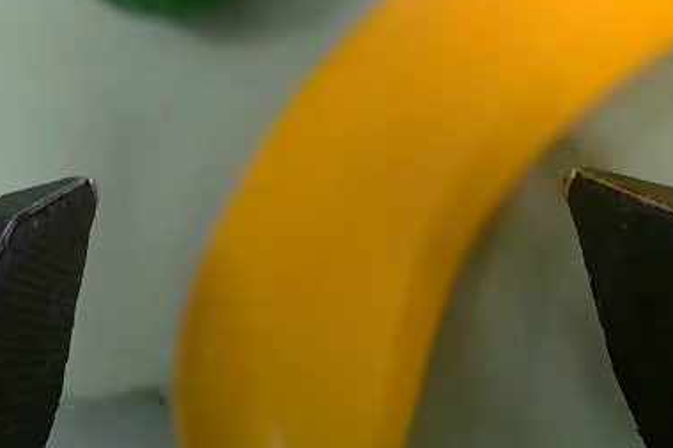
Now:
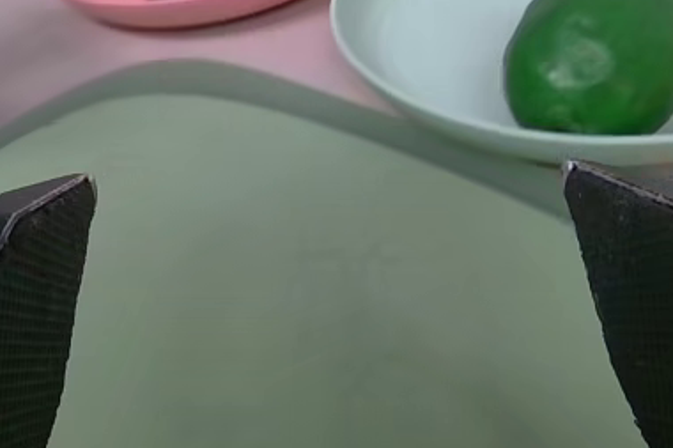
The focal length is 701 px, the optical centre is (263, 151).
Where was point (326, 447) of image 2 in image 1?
out of view
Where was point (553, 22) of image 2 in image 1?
moved
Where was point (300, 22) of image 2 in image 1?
out of view
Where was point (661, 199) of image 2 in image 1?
on the gripper
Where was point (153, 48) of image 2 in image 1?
out of view
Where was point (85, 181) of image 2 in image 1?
on the gripper
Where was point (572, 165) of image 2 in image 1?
on the gripper
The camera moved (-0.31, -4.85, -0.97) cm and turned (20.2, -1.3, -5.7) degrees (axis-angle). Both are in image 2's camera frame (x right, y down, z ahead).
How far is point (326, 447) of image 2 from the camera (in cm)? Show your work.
In image 1: out of view, so can't triangulate
Estimated depth ≈ 16.3 cm
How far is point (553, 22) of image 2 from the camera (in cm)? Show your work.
In image 1: it moved, so can't triangulate
Estimated depth ≈ 21.8 cm
